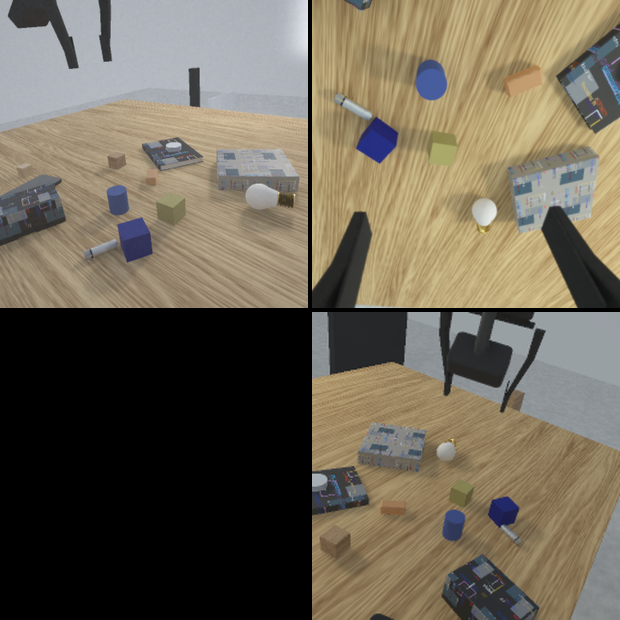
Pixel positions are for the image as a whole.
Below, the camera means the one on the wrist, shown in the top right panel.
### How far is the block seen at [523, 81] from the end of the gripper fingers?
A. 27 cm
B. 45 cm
A. 27 cm

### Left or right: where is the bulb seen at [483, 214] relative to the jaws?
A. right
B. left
A. right

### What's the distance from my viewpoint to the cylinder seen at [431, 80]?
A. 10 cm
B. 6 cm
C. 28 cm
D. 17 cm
C. 28 cm

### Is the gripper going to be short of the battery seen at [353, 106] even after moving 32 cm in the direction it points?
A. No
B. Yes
A. No

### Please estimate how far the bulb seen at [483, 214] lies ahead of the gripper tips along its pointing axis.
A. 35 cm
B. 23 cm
B. 23 cm

